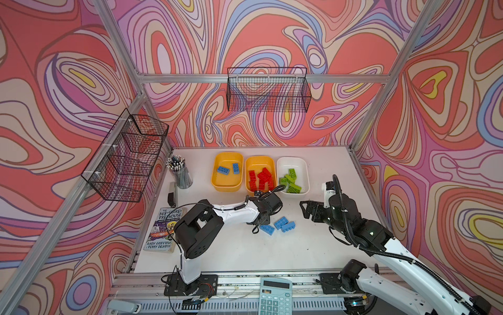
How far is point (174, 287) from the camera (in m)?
0.73
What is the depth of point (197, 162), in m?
1.27
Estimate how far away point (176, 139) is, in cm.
123.9
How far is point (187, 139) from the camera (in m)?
1.24
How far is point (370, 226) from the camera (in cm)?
52.4
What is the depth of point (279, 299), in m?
0.69
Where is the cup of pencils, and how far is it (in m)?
(176, 164), 0.915 m
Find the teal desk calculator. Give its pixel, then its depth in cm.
(275, 293), 70.9 cm
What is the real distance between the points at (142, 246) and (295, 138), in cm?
100.7
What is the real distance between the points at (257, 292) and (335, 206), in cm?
46.4
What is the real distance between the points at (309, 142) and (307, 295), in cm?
85.9
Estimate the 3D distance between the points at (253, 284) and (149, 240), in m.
0.48
